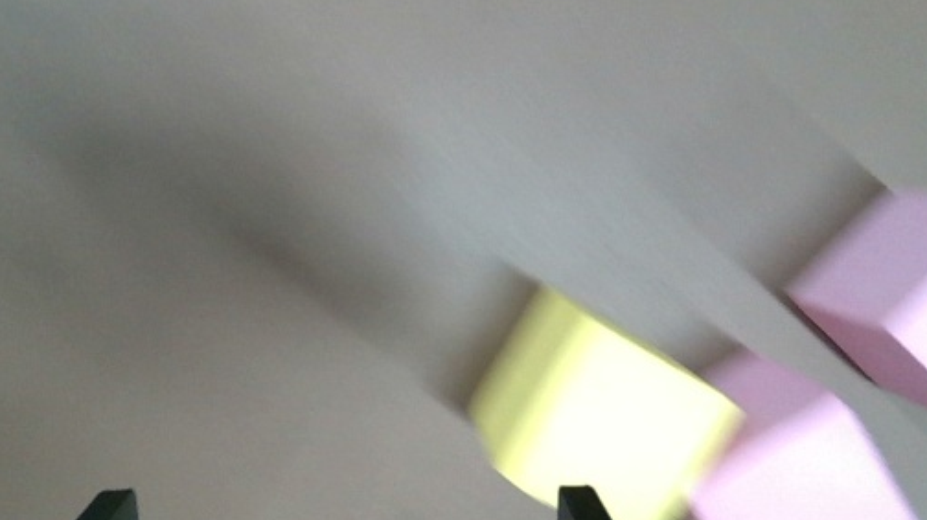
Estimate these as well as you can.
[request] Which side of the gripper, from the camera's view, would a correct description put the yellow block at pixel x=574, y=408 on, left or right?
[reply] right
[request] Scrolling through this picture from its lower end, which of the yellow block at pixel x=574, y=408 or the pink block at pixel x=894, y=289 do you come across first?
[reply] the yellow block
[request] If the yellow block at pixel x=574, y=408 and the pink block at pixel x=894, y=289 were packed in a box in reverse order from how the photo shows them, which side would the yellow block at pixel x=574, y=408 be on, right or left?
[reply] right
